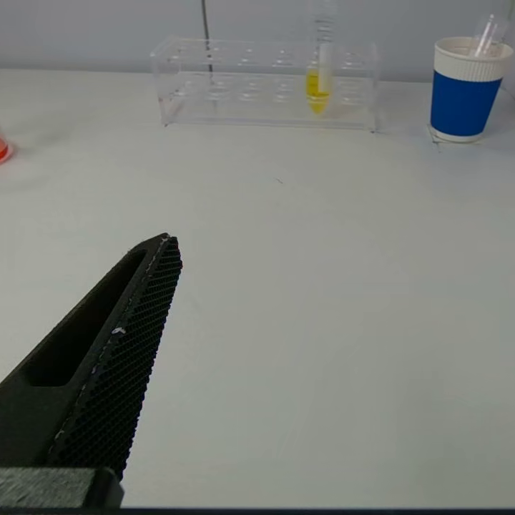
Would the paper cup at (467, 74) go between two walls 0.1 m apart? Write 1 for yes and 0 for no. 1
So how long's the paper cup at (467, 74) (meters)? 0.088 m
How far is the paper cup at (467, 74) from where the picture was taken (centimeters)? 44.9 cm
